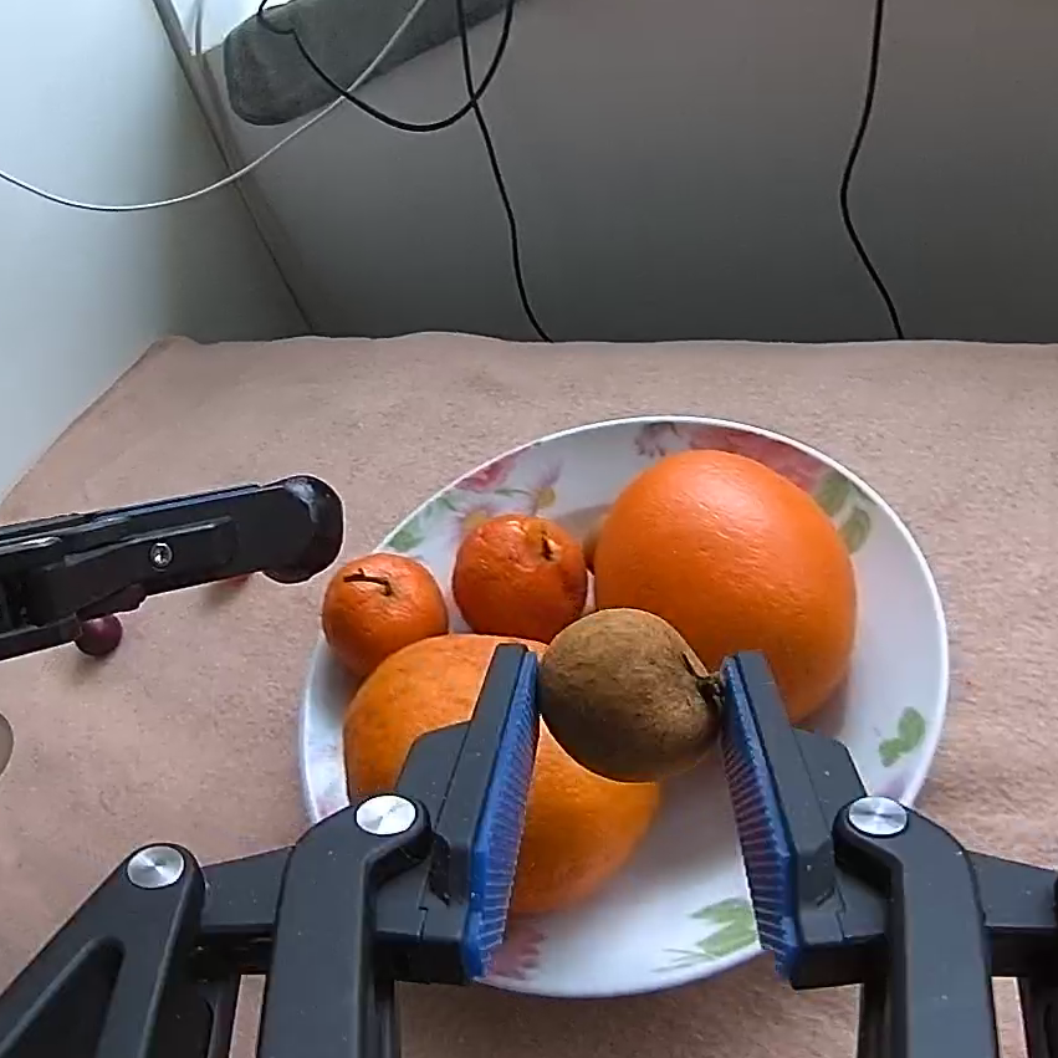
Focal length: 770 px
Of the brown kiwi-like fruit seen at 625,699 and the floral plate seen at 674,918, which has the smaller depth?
the brown kiwi-like fruit

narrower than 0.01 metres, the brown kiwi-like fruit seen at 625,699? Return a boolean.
false

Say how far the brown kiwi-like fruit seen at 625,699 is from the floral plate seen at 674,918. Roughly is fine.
0.08 metres

